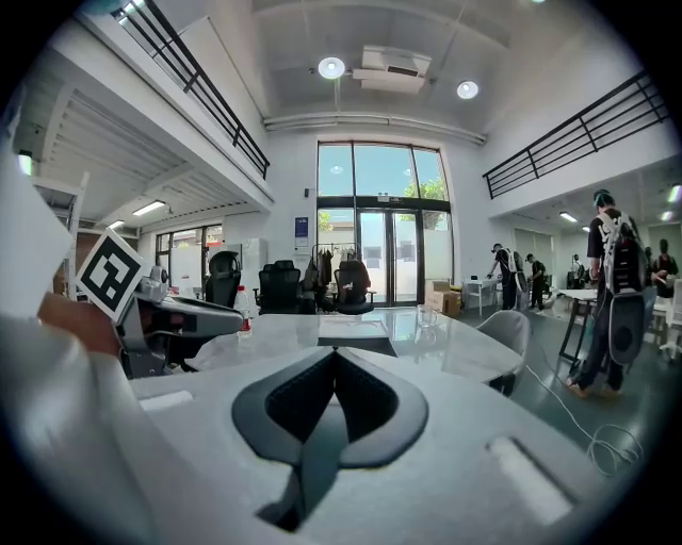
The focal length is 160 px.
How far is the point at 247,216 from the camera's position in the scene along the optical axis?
3465mm

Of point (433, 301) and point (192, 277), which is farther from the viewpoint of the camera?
point (192, 277)

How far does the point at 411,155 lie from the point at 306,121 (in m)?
2.852

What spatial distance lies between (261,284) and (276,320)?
219.5 centimetres

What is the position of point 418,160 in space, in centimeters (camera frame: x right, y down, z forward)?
(215.9, -299.1, 362.0)

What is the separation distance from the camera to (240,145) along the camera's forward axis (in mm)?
2210

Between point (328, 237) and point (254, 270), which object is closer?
point (254, 270)

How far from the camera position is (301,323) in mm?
838

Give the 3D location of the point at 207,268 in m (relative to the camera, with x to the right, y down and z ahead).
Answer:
(-3.579, -0.037, 3.687)

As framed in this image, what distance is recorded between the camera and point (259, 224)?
345.4 centimetres

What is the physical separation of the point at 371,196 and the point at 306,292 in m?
2.656

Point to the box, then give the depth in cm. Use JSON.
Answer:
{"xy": [357, 344], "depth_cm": 49.9}

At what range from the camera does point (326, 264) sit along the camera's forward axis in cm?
322.3

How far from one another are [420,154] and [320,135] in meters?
2.752

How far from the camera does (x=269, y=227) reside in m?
3.445

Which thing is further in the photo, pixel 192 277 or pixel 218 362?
pixel 192 277

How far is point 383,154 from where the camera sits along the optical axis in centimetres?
363.5

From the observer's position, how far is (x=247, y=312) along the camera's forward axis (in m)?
0.622
